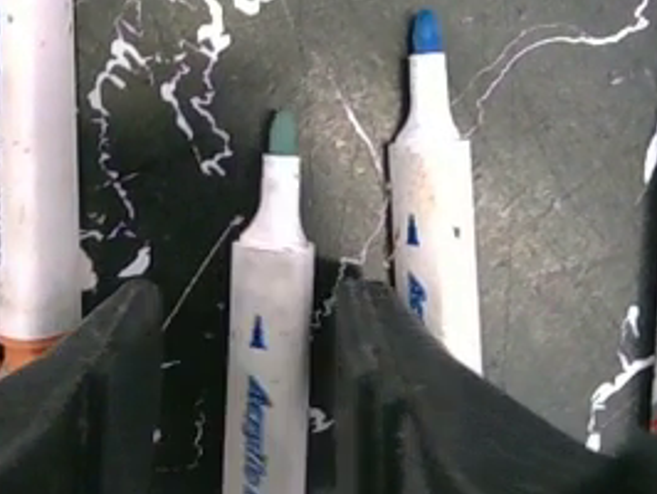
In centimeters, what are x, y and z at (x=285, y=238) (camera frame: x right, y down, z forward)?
(-0.7, -0.1, 14.7)

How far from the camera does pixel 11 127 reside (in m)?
0.137

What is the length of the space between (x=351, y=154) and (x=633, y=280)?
0.051 m

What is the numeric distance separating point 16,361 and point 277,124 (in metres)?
0.062

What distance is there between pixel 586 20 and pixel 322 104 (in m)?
0.045

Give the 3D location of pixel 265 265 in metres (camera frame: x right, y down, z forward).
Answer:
(-0.009, 0.003, 0.146)

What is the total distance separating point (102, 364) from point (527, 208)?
74mm

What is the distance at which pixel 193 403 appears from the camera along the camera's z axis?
15.6cm

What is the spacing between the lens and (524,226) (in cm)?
15.8

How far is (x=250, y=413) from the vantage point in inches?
5.76

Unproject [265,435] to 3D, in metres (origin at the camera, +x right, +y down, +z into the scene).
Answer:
(-0.009, 0.028, 0.146)

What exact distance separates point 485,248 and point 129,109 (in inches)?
2.39

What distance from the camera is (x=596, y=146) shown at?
158 millimetres

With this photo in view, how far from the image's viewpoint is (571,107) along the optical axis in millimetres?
157

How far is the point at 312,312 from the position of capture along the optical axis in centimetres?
15.7

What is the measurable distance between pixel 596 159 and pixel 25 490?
4.13 inches

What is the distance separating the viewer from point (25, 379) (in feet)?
0.346

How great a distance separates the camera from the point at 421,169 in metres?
0.147
